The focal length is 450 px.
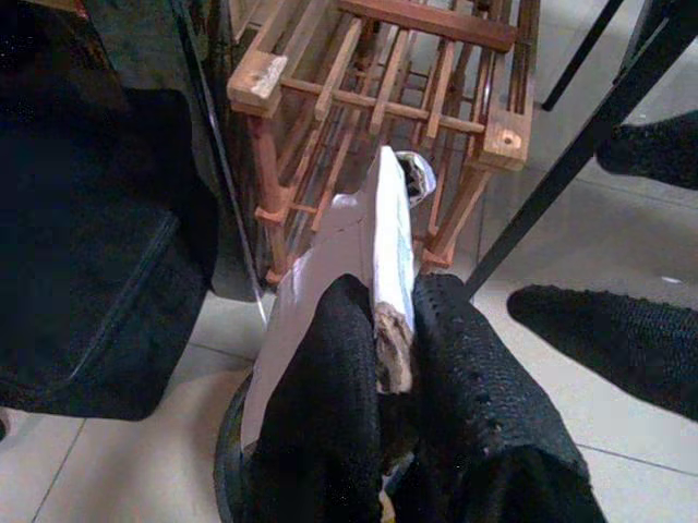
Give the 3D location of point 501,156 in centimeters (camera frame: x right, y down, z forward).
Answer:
(11.9, -8.1, 35.9)

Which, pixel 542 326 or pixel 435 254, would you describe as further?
pixel 435 254

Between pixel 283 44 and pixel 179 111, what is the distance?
0.368ft

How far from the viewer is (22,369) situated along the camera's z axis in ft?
1.478

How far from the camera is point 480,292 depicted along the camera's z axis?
0.810 meters

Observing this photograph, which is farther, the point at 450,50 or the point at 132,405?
the point at 132,405

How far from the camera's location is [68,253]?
513 millimetres

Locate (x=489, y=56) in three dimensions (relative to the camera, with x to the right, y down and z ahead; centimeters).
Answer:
(12.7, -18.8, 41.8)

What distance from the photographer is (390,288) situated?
7.7 cm

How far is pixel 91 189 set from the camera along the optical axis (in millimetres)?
551

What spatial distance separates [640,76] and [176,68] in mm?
376

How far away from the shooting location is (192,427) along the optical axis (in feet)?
2.189

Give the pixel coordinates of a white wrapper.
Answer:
(359, 245)

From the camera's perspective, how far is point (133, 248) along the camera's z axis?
524 millimetres

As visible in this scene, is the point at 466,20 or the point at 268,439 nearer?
the point at 268,439

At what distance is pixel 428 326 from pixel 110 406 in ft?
2.142

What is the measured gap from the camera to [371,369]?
0.064 meters

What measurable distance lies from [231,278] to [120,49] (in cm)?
41.0
